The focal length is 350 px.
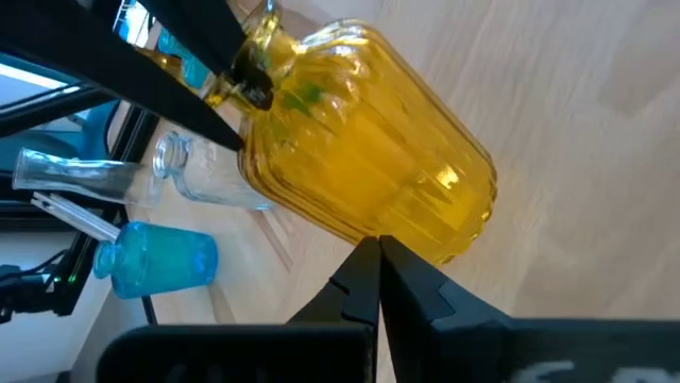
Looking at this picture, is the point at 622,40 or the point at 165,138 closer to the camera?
the point at 622,40

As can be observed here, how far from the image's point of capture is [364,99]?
91mm

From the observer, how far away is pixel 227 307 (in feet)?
1.094

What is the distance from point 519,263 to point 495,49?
0.096 metres

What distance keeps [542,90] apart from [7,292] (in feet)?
2.582

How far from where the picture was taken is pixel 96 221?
493 mm

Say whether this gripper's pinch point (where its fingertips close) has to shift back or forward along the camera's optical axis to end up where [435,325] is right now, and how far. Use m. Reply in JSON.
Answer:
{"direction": "back", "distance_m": 0.052}

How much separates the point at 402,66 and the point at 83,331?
12.278 feet

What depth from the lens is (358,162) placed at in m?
0.095

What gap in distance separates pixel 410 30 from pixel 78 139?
2198 millimetres

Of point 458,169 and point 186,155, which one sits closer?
point 458,169

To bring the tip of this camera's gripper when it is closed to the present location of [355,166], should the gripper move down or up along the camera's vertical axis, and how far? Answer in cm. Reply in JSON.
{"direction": "up", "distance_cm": 2.5}

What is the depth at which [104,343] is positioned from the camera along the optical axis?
8.637ft

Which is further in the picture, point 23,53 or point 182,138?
point 182,138

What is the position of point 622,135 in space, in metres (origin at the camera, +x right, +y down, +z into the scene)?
(0.099, -0.020, 0.123)

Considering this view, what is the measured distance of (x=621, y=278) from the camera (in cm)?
11.7

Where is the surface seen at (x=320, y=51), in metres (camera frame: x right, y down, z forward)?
(-0.007, -0.037, 0.092)

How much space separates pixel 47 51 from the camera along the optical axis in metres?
0.064

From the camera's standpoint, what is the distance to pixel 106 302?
2747mm

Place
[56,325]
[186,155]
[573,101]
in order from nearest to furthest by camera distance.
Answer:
[573,101] < [186,155] < [56,325]

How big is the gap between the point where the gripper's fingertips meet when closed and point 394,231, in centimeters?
0.8

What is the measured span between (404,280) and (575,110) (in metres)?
0.109

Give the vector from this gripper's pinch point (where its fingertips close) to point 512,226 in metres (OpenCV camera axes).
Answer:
(0.058, -0.004, 0.033)

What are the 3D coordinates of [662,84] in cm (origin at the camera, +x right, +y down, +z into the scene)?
(10.8, -3.7, 11.7)

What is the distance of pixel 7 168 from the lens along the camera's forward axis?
45.5cm

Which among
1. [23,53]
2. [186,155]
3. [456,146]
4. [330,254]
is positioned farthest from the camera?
[186,155]

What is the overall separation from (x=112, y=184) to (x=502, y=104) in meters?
0.495
